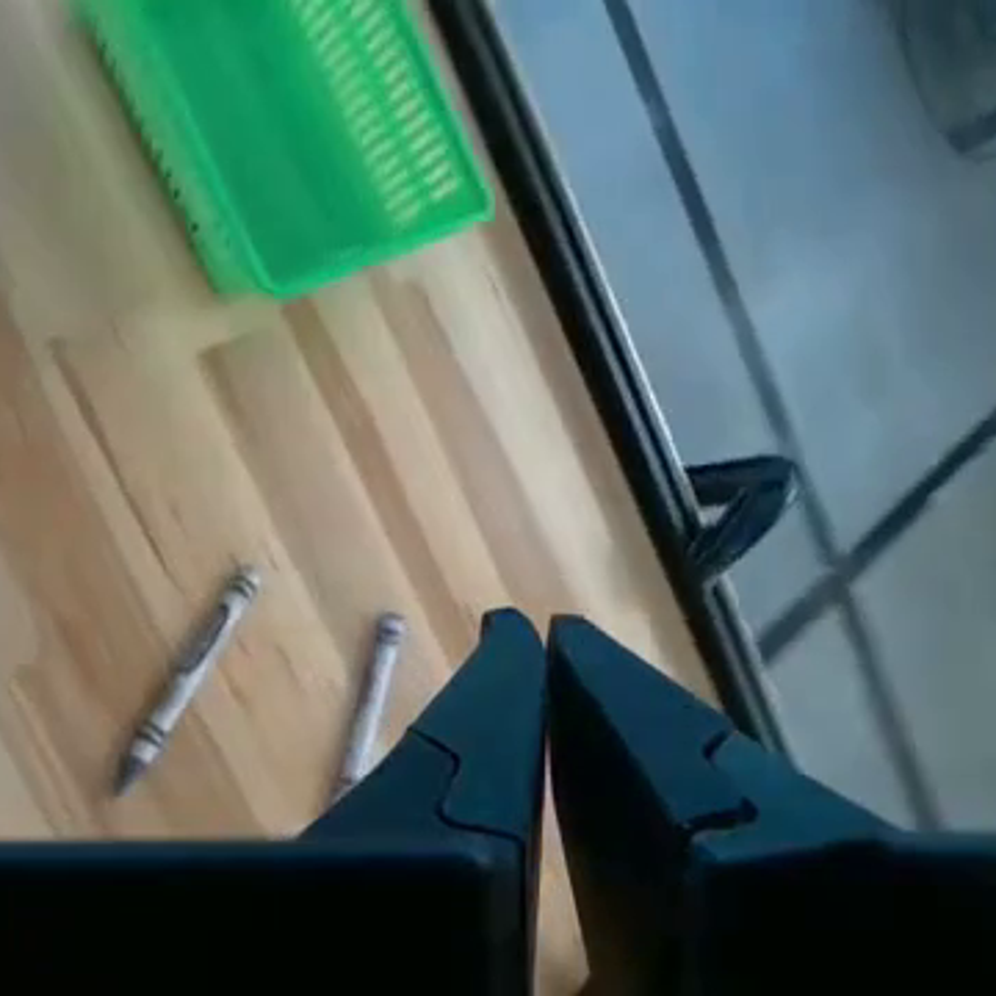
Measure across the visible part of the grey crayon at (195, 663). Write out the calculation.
True span: about 9.2 cm
Edges: (115, 796), (253, 568)
Span in pixels = sqrt((253 - 115)^2 + (796 - 568)^2) = 267 px
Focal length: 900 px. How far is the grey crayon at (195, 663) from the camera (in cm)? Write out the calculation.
Depth = focal length * true span / span in pixels = 900 * 9.2 / 267 = 31.0 cm
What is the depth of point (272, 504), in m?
0.35
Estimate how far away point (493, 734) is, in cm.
7.3
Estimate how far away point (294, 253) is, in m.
0.36
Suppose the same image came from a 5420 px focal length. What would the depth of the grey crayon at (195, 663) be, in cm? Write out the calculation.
Depth = focal length * true span / span in pixels = 5420 * 9.2 / 267 = 186.8 cm
